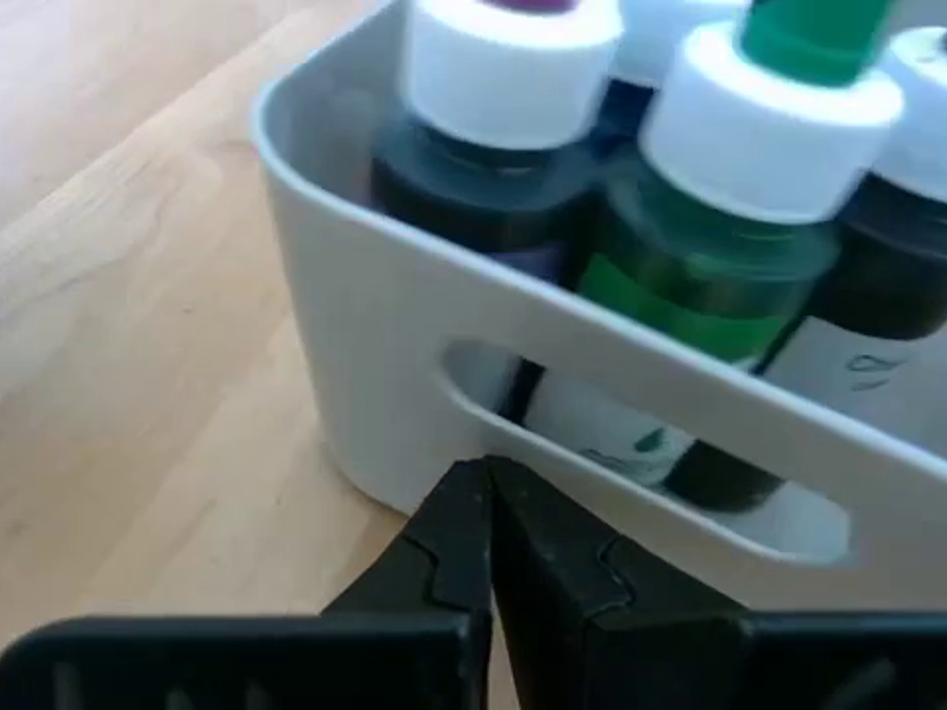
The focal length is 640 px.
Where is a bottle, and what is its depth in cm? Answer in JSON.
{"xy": [926, 225], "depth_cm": 9.6}
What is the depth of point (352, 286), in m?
0.10
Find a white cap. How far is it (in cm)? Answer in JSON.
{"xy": [506, 68], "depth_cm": 8.6}
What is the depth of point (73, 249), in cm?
19.6
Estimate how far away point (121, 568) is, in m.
0.14
